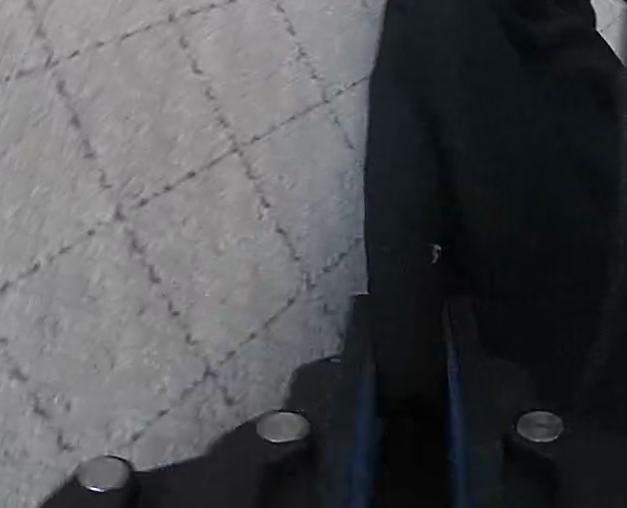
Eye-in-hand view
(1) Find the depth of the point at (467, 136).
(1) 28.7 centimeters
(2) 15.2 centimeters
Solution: 2
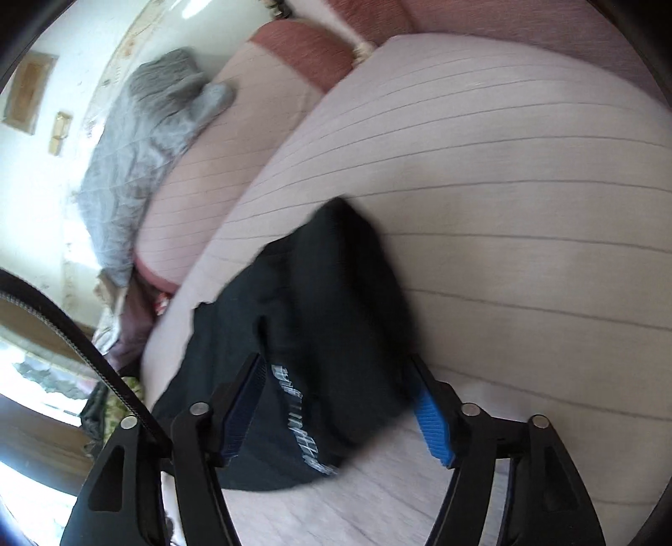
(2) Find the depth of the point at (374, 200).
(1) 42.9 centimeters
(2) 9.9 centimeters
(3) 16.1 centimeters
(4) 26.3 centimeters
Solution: 3
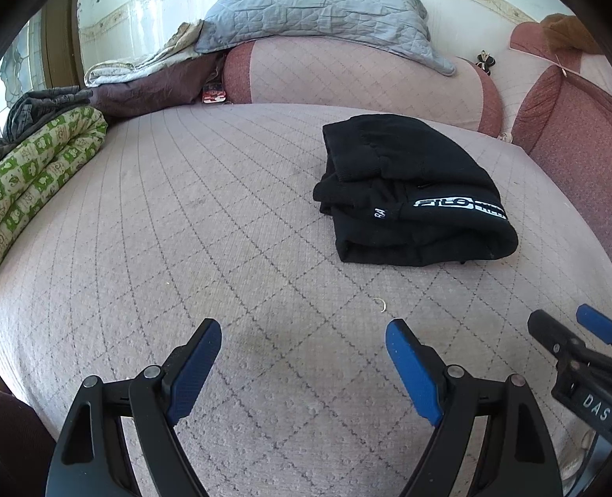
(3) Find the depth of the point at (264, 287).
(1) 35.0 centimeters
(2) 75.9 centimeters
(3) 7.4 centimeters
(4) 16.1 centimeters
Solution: 4
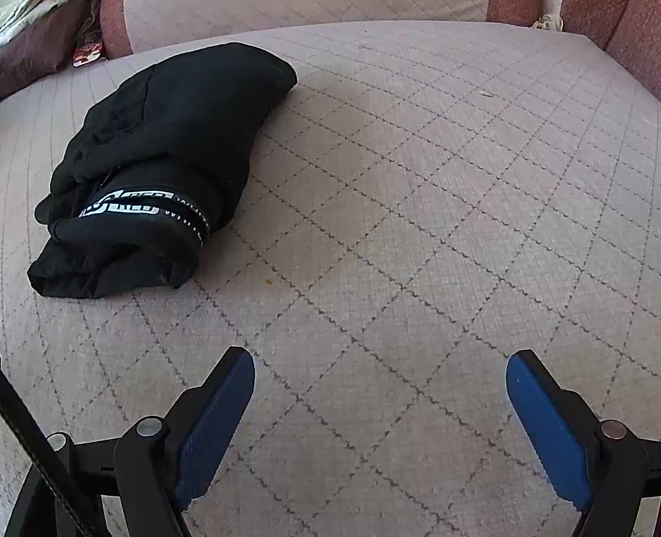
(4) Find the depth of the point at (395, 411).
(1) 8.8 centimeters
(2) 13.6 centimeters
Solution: 2
